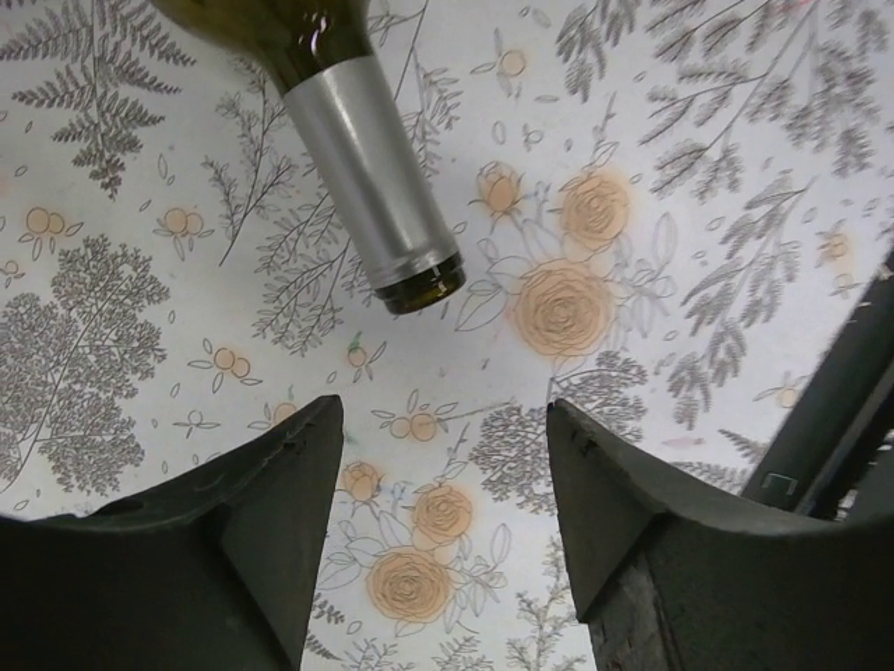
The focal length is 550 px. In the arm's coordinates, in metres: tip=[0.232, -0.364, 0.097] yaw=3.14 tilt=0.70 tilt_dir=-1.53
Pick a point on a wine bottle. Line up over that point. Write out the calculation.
Wine bottle: pixel (312, 45)
Going straight down, the gripper lands at: (451, 353)
Offset right in the picture ≈ -0.033 m
Offset up in the picture ≈ 0.094 m
Picture right, in the arm's axes = (cos(yaw), sin(yaw)) = (cos(3.14), sin(3.14)) = (-1.000, 0.002)
Picture up, in the arm's axes = (-sin(yaw), cos(yaw)) = (-0.002, -1.000)
Move = offset right × picture right + offset up × picture up = -0.033 × (-1.000, 0.002) + 0.094 × (-0.002, -1.000) = (0.033, -0.094) m
Target = tip + move = (0.232, -0.364) + (0.033, -0.094) = (0.265, -0.458) m
Distance to move = √(0.033² + (-0.094)²) = 0.100 m
Lined up before moving (within 0.02 m)? 0.100 ≥ 0.02, so no
